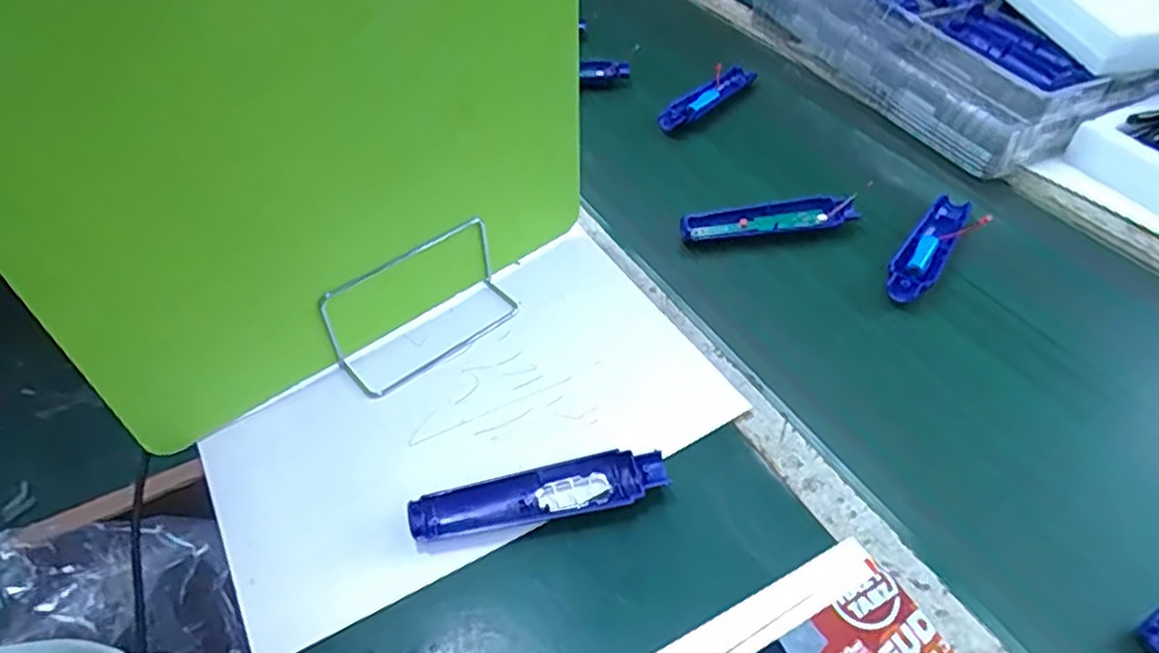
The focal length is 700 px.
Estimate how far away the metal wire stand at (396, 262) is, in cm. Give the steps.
Edge pixels: (333, 352), (492, 271)
Real size ≈ 14.4 cm
Size in pixels = √((492 - 333)² + (352 - 271)²) = 178 px
Distance = focal length · real size / size in pixels = 700 · 14.4 / 178 = 56.6 cm
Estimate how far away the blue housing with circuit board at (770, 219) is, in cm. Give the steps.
Edge pixels: (679, 228), (855, 209)
Real size ≈ 17.2 cm
Size in pixels = √((855 - 679)² + (228 - 209)²) = 177 px
Distance = focal length · real size / size in pixels = 700 · 17.2 / 177 = 68.0 cm
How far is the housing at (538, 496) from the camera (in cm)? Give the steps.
Edge pixels: (409, 526), (666, 467)
Real size ≈ 17.9 cm
Size in pixels = √((666 - 409)² + (526 - 467)²) = 264 px
Distance = focal length · real size / size in pixels = 700 · 17.9 / 264 = 47.5 cm
